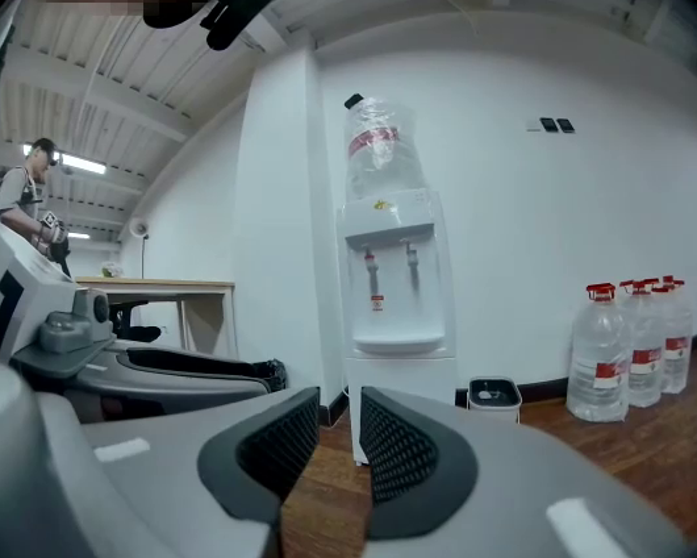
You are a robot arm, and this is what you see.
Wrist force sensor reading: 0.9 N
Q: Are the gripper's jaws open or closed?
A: The gripper is open, with a gap between its jaws.
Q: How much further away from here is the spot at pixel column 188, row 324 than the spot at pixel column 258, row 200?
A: 550 millimeters.
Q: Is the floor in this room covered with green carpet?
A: No, the floor is brown and looks like wood.
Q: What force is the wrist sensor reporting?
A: The wrist force sensor is reporting 0.9 N.
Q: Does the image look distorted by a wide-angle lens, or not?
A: Yes, wide-angle distortion
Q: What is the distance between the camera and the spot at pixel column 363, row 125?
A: 581 millimeters.
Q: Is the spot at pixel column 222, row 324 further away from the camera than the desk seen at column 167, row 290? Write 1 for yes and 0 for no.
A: 1
